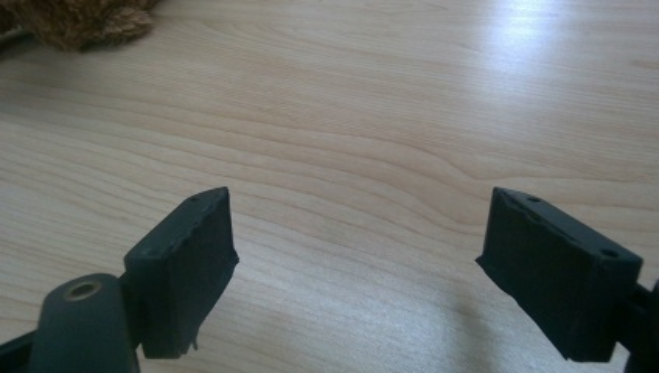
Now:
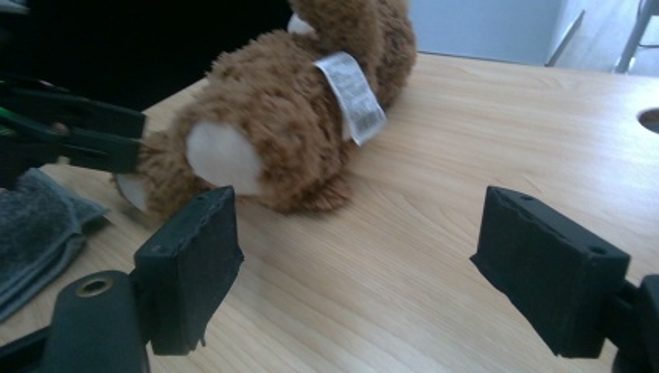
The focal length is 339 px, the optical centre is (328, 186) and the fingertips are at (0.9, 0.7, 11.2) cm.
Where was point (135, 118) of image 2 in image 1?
out of view
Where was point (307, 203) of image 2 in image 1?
[98, 32]
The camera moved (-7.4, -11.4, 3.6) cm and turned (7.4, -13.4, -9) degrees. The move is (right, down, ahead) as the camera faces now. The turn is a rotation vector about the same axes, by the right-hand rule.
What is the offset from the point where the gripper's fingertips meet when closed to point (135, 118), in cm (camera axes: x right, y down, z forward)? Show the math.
In image 1: out of view, so can't triangulate
Estimated depth ≈ 26.7 cm
Right of the camera = (x - centre x) × depth / focal length = (135 - 328) × 26.7 / 339 = -15.2 cm
Down from the camera = (y - centre y) × depth / focal length = (118 - 186) × 26.7 / 339 = -5.4 cm
Offset = (right, down, depth) - fingertips = (-15.2, -5.4, 26.7) - (0.9, 0.7, 11.2) = (-16.1, -6.1, 15.5) cm
Between the fingers? no
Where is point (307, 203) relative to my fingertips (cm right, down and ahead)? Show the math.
In image 1: (98, 32)
Lens distortion: small
Corrected for the turn = (98, 32) rotated by (-7.4, 13.4, 9) degrees = (226, 72)
Shift in y = 72 - 203 = -131 px
Pixels from centre = 72 - 186 = -114 px
Depth = (focal length × move down - pixels from centre × move ahead) / shift = (339 × (-11.4) - (-114) × 3.6) / (-131) = (-3864.6 - (-410.4)) / (-131) = -3454.2 / (-131) = 26.4 cm
Right of the camera = (x - centre x) × depth / focal length = (307 - 328) × 26.4 / 339 = -1.6 cm
Down from the camera = (y - centre y) × depth / focal length = (203 - 186) × 26.4 / 339 = 1.3 cm
Offset = (right, down, depth) - fingertips = (-1.6, 1.3, 26.4) - (0.9, 0.7, 11.2) = (-2.5, 0.6, 15.2) cm
Between the fingers? no
